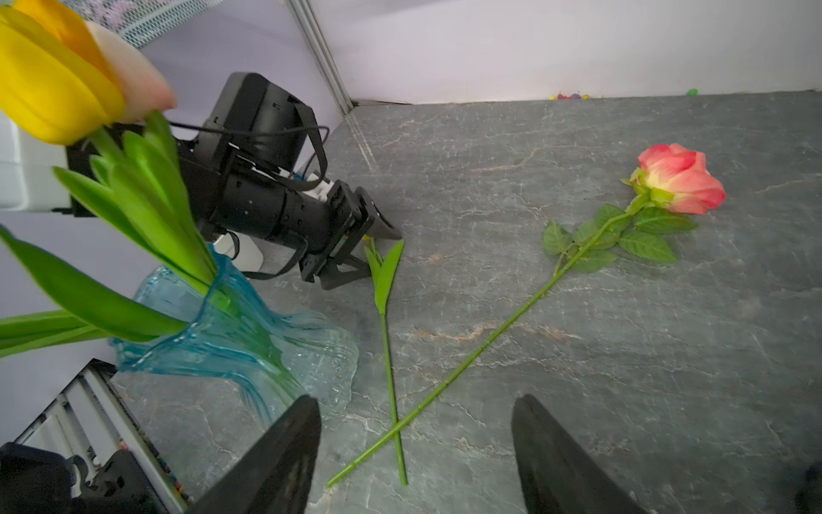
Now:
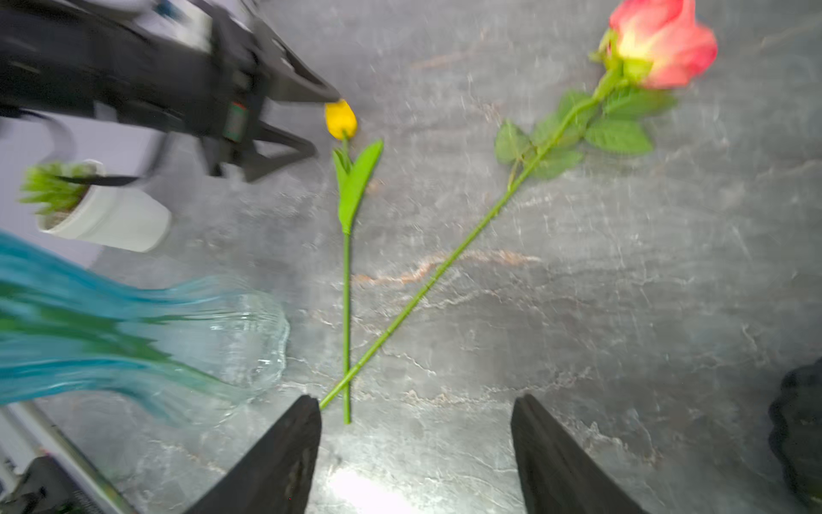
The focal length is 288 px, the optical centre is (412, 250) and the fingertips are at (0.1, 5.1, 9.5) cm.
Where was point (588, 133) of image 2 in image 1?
[621, 240]
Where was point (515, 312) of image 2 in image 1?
[558, 380]
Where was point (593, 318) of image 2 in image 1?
[629, 395]
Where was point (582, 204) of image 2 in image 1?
[617, 296]
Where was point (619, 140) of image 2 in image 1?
[648, 249]
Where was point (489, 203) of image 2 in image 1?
[536, 285]
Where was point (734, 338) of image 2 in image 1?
[759, 431]
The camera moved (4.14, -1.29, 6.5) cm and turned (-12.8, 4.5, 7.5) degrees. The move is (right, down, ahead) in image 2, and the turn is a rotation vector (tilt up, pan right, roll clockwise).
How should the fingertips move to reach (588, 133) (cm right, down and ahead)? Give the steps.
Match in image 1: (621, 240)
Lens distortion: small, but non-square pixels can throw off triangulation
Depth by eye ≈ 25.4 cm
Right of the camera ≈ 15.4 cm
Down from the camera ≈ -9.6 cm
Offset = (right, down, depth) − fingertips = (15.4, -9.6, 25.4) − (0.1, 5.1, 9.5) = (15.3, -14.7, 15.9) cm
Would the fingertips close on that exact spot? no
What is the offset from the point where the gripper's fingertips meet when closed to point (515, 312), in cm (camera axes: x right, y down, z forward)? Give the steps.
Match in image 1: (558, 380)
Lens distortion: small, but non-square pixels can throw off triangulation
Depth by eye ≈ 22.7 cm
Right of the camera ≈ 8.1 cm
Down from the camera ≈ 4.5 cm
Offset = (right, down, depth) − fingertips = (8.1, 4.5, 22.7) − (0.1, 5.1, 9.5) = (8.0, -0.6, 13.2) cm
Would the fingertips close on that exact spot? no
